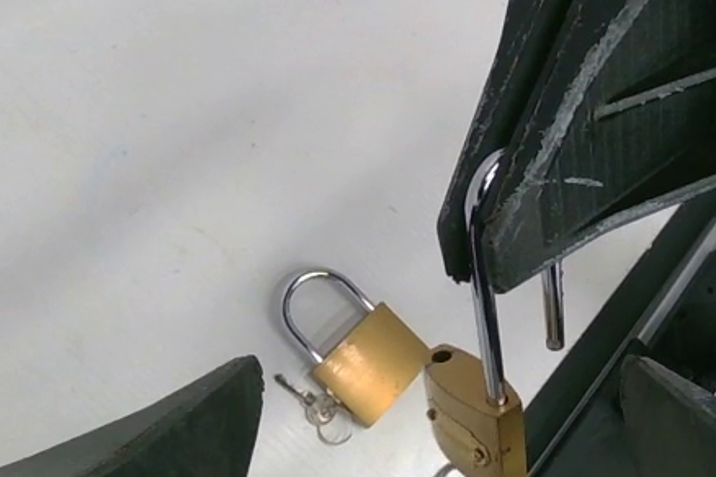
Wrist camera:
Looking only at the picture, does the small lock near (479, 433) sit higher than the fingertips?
No.
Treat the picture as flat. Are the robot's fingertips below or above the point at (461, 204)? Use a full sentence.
In the picture, the robot's fingertips are below the point at (461, 204).
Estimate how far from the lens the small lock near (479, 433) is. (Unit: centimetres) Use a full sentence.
The distance between the lens and the small lock near (479, 433) is 14.4 cm.
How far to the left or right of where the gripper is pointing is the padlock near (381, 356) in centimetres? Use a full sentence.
Measured left/right from the fingertips, the padlock near (381, 356) sits 4.0 cm left.
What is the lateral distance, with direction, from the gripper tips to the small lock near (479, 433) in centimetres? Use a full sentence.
Taken left-right from the claw, the small lock near (479, 433) is located 0.9 cm right.
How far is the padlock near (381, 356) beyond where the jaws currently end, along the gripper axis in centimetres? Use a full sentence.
The approach-axis offset between the TCP and the padlock near (381, 356) is 14.5 cm.
